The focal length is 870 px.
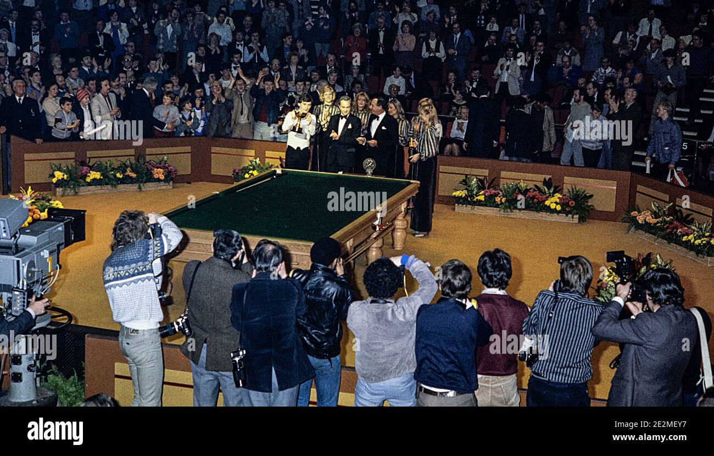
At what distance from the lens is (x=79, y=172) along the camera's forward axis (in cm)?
1541

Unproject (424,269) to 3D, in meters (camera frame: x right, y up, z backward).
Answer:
(0.46, -0.28, -5.83)

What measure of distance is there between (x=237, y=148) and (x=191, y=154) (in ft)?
3.08

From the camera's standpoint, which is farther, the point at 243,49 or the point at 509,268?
the point at 243,49

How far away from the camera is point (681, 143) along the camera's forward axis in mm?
14945

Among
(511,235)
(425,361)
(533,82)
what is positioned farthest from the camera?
(533,82)

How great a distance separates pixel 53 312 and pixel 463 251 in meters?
5.96

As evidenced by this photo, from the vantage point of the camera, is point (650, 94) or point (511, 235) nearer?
point (511, 235)

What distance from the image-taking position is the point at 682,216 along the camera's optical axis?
43.9 ft

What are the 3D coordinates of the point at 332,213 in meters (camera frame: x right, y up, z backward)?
(-0.29, 0.17, -10.17)

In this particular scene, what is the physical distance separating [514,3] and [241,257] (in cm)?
1540

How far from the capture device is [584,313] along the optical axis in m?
5.59

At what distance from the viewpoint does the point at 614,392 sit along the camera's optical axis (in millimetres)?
5617

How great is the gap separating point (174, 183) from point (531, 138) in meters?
6.87

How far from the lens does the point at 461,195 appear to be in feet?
50.9

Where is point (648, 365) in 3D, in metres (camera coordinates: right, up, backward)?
(1.82, -0.86, -5.41)

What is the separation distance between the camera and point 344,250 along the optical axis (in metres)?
9.08

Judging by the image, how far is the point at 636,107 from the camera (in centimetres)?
1571

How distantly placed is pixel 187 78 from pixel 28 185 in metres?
4.40

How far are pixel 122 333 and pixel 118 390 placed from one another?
2.41 ft

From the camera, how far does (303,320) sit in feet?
19.4

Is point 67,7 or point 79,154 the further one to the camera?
point 67,7

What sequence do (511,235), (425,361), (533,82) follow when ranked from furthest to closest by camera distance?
(533,82), (511,235), (425,361)
